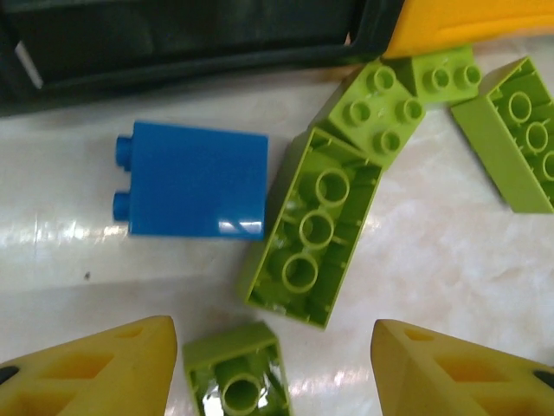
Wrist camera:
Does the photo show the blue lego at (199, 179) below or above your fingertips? In the photo, the blue lego at (199, 179) is above the fingertips.
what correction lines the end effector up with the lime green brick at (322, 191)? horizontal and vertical Translate 1.8 centimeters right and 2.2 centimeters up.
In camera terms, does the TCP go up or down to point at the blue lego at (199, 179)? Shift up, then it points at the blue lego at (199, 179).
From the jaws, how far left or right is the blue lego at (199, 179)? Should be 2.1 centimeters left.
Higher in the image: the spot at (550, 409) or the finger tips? In the image, the finger tips appear higher than the spot at (550, 409).
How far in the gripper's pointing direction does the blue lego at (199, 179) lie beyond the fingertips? Around 2.2 centimeters to go.
